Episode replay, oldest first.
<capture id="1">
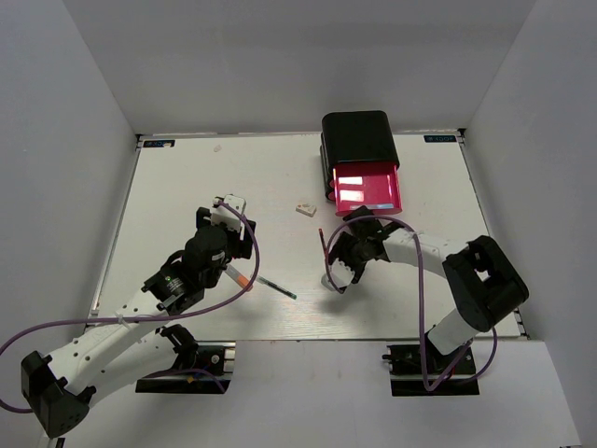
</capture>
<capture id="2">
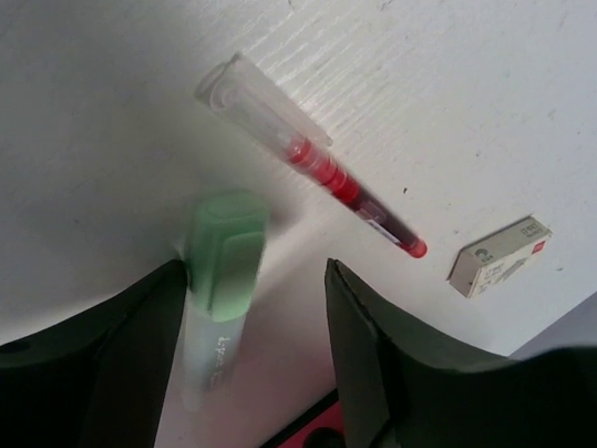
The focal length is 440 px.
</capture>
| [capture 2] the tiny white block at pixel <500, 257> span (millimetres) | 64 |
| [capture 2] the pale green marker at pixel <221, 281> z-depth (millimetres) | 135 |
